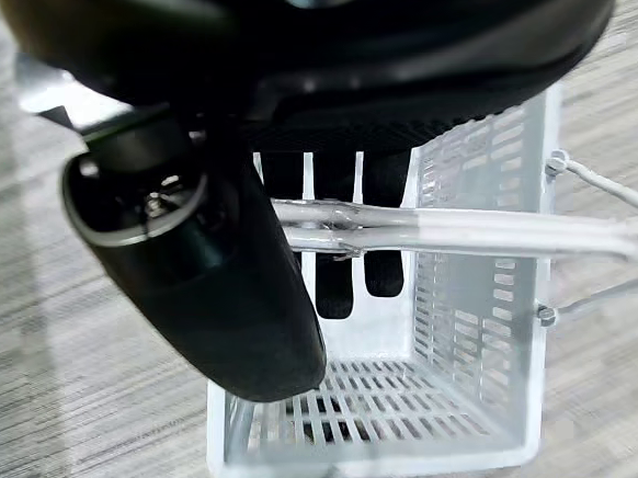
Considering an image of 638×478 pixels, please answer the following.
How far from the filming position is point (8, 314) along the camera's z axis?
0.643 m

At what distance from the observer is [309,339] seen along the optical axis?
0.276 ft

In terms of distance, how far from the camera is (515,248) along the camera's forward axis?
0.126m

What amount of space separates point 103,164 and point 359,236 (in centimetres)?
7.5

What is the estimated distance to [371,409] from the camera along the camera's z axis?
299mm

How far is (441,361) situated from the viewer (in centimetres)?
36.1

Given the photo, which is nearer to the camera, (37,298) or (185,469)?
(185,469)

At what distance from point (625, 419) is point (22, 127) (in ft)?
4.523

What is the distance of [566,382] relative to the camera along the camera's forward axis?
1.850 ft

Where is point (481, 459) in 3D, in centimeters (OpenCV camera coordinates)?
(12.6, 17.1, 25.1)

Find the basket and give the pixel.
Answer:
[487, 420]

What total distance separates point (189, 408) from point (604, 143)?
964 millimetres

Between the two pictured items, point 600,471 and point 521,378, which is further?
point 600,471

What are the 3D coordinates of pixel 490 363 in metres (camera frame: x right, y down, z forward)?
(0.152, 0.111, 0.293)

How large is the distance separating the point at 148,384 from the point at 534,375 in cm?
60.9

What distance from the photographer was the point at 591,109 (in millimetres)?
725

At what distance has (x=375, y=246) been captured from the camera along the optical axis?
11.0 centimetres

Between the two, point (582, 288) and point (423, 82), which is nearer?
point (423, 82)
